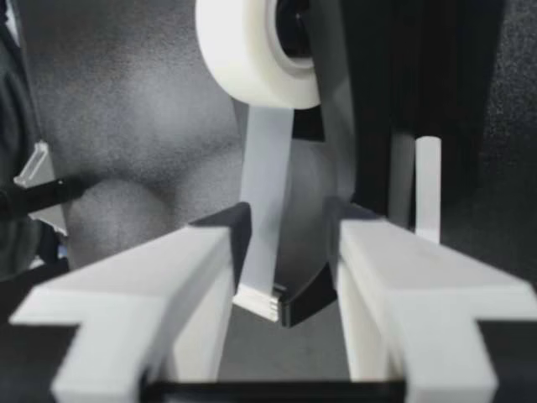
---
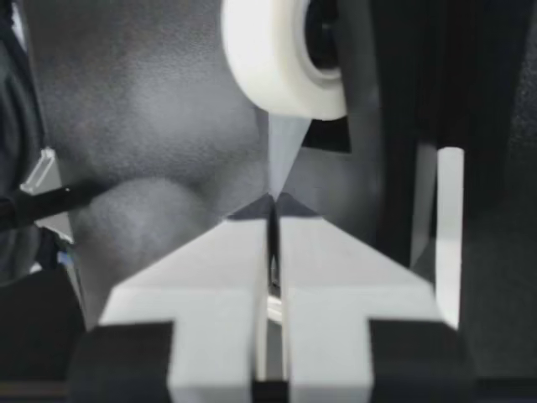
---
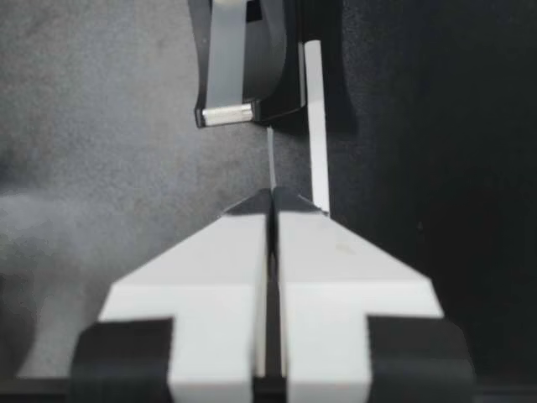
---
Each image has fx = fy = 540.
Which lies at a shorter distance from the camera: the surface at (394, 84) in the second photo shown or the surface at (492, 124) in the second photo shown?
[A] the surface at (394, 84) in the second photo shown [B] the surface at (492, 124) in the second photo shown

[A] the surface at (394, 84) in the second photo shown

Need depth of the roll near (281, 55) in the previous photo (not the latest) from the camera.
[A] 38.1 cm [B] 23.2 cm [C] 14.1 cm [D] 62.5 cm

[C] 14.1 cm

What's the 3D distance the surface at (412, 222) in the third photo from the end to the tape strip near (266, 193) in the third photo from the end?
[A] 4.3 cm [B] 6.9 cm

[B] 6.9 cm

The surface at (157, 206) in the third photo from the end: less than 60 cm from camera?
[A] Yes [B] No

[A] Yes

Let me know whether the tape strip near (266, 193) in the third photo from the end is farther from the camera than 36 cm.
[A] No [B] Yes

[A] No

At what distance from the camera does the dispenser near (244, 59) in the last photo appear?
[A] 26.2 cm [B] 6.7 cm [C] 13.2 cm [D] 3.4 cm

[A] 26.2 cm

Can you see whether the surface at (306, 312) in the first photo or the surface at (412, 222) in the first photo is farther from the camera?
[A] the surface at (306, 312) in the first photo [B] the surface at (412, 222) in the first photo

[B] the surface at (412, 222) in the first photo

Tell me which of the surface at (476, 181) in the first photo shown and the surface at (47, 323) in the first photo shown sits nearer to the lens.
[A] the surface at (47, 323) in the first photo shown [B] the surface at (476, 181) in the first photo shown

[A] the surface at (47, 323) in the first photo shown

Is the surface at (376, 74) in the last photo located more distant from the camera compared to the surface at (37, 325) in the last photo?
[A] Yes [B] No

[B] No

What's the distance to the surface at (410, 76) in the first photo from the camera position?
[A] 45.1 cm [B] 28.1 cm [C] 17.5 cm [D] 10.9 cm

[C] 17.5 cm

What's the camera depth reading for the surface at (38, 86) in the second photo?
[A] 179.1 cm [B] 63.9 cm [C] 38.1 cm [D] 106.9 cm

[C] 38.1 cm

